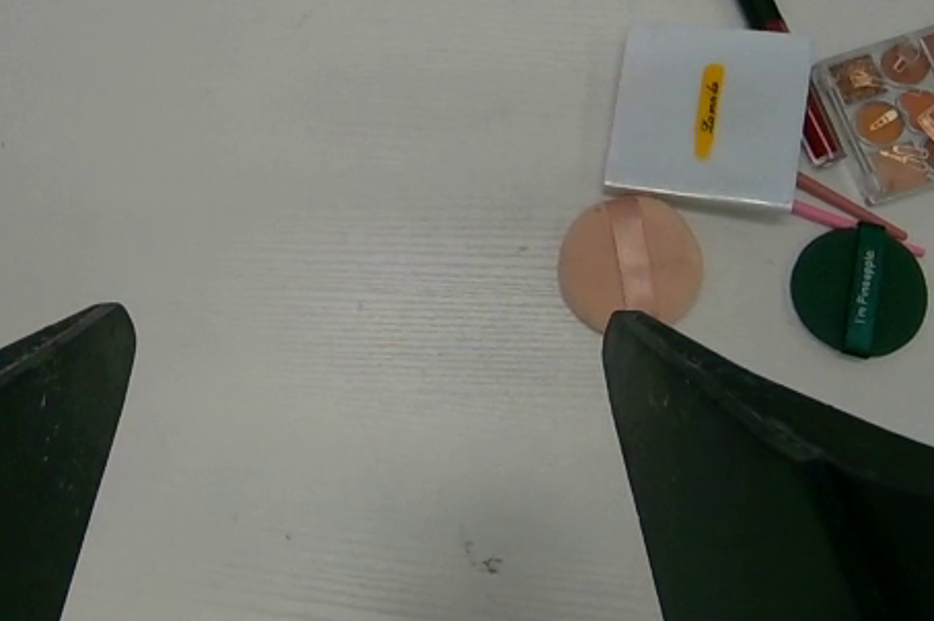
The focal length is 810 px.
(1) In the picture, is the round peach compact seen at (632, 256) further left or further right than the palette?
Solution: left
(2) Judging by the image, which way, down or up, should the palette go to reach the round peach compact?
Solution: down
